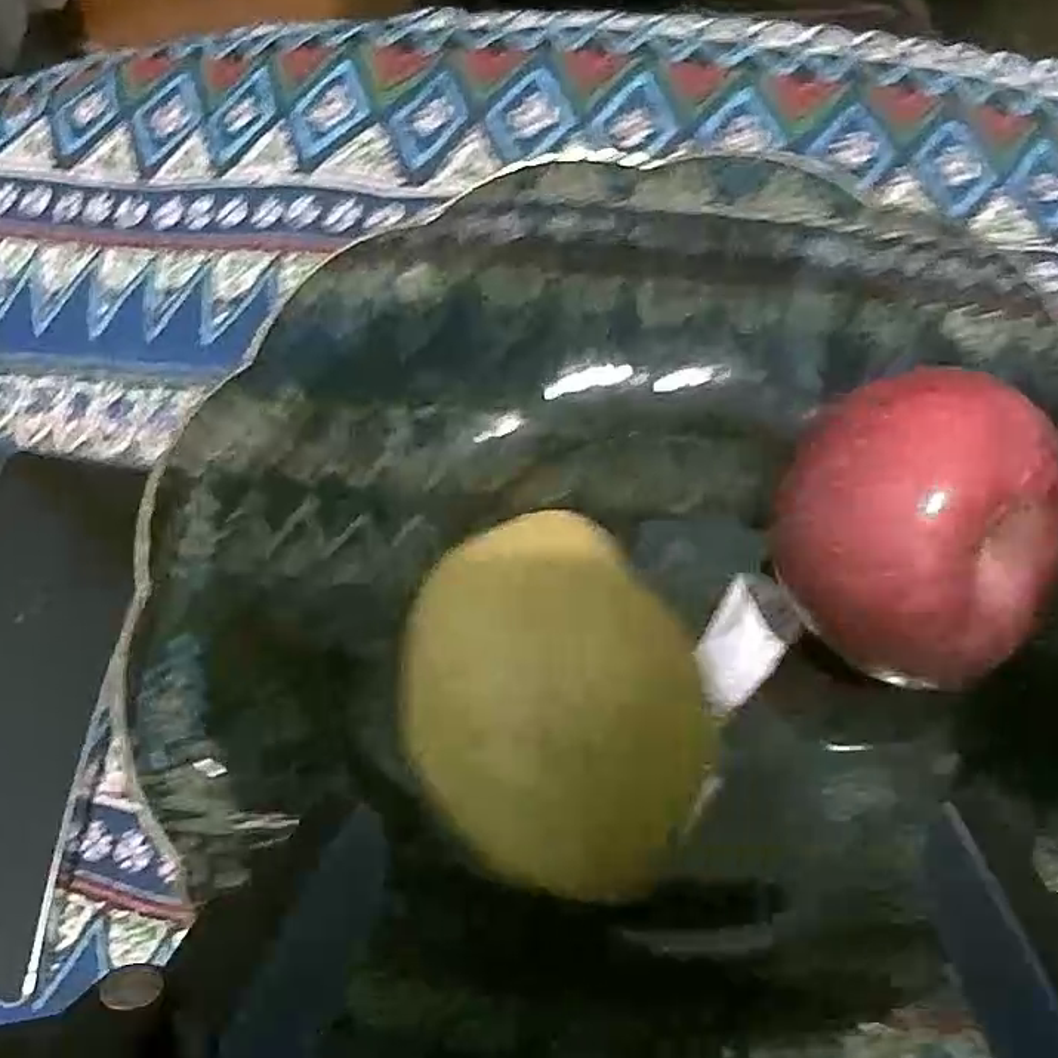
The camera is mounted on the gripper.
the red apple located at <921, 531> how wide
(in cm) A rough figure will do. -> For the red apple located at <921, 531>, the width is 6 centimeters.
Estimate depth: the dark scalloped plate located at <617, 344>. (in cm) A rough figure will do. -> In camera coordinates, the dark scalloped plate located at <617, 344> has a depth of 24 centimeters.
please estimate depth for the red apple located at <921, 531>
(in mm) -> Seen from the camera, the red apple located at <921, 531> lies at a depth of 172 millimeters.
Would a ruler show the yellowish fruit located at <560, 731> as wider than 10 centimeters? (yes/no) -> No.
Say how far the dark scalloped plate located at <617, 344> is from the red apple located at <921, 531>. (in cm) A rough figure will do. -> Measured in 3D, the distance from the dark scalloped plate located at <617, 344> to the red apple located at <921, 531> is 11 centimeters.
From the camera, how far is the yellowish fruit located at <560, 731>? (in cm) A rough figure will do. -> Seen from the camera, the yellowish fruit located at <560, 731> lies at a depth of 17 centimeters.
